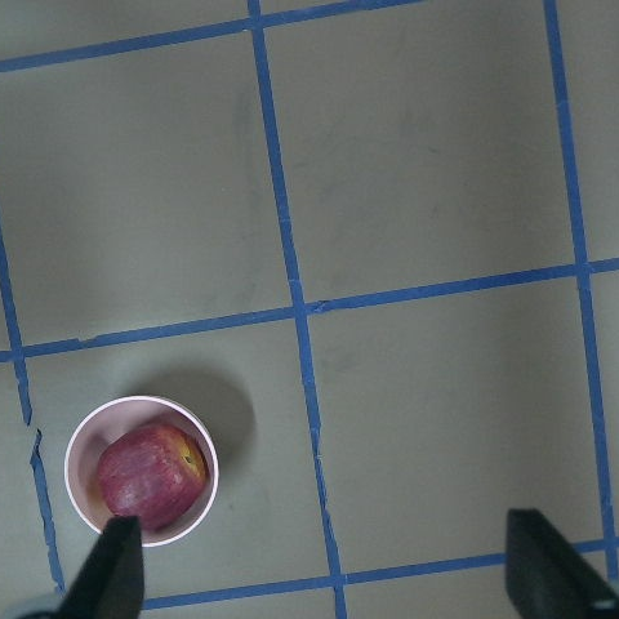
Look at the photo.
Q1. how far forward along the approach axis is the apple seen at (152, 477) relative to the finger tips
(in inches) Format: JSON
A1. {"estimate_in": 11.6}

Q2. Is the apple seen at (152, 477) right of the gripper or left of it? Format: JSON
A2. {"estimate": "left"}

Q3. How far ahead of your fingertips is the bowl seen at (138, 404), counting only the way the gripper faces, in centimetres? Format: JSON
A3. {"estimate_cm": 34.4}

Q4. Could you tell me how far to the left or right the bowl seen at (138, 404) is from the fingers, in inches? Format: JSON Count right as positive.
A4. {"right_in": -5.2}

